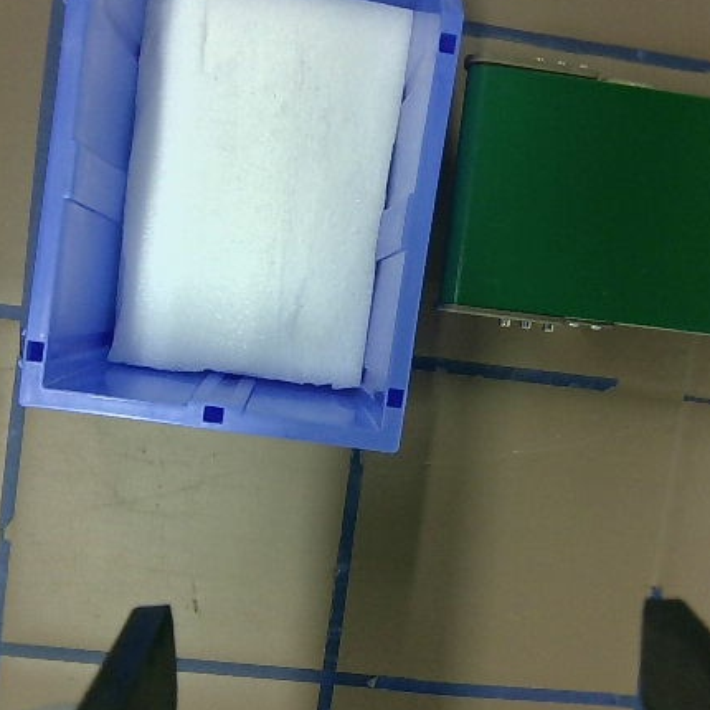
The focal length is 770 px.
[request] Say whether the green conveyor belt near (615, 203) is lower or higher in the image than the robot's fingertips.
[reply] Higher
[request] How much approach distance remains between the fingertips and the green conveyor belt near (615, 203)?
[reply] 13.3 in
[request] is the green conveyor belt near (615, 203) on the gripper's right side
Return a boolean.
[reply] True
